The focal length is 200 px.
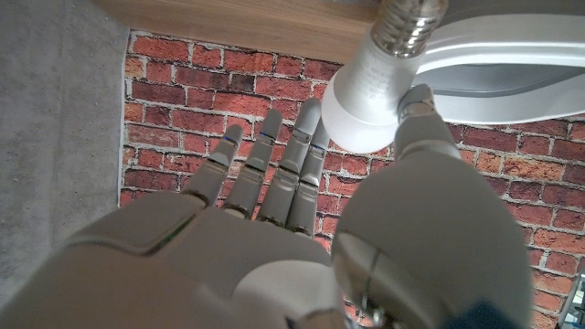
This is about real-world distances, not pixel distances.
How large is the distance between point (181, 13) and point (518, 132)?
1087mm

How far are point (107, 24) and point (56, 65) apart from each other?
202 millimetres

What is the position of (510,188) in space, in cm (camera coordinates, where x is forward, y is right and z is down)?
(69.2, 73.2, 5.4)

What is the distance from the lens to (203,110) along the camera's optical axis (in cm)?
70.7

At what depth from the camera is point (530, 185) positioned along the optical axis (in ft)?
2.255

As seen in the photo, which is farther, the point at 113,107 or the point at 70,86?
the point at 113,107

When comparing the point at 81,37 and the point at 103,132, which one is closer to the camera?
the point at 81,37

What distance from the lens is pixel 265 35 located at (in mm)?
576

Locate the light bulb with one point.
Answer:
[374, 84]

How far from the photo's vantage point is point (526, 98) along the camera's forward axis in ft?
1.000

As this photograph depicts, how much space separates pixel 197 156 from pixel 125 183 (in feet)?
0.918

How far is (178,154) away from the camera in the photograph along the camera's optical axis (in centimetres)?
72.5

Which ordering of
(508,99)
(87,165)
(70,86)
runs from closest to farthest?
(508,99) → (70,86) → (87,165)

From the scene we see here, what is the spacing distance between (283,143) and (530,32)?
1.976ft

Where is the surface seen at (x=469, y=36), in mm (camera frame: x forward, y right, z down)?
(170, 145, -105)

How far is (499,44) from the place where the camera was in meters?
0.161

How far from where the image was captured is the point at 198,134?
717mm

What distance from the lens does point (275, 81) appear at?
0.690m
